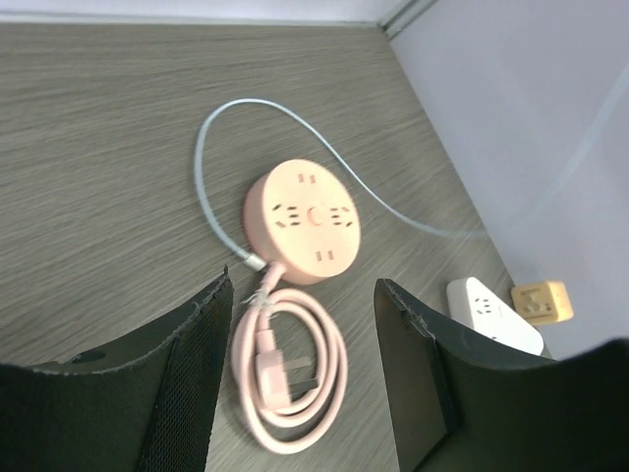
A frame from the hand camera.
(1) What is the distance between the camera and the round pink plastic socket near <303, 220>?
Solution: Depth: 30.1 cm.
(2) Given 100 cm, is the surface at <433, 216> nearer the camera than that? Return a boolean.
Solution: true
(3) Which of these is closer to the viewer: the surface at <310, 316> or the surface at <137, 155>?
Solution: The surface at <137, 155>, by the look of it.
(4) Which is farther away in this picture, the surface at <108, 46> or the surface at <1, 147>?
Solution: My answer is the surface at <108, 46>.
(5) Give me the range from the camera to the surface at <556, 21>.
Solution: I'd estimate 47.7 cm.
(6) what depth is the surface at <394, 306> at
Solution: It's roughly 11.5 cm from the lens.
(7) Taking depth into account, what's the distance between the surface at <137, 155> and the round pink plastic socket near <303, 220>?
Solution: Roughly 12.6 cm.
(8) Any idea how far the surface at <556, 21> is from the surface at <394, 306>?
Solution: Straight line: 54.1 cm.
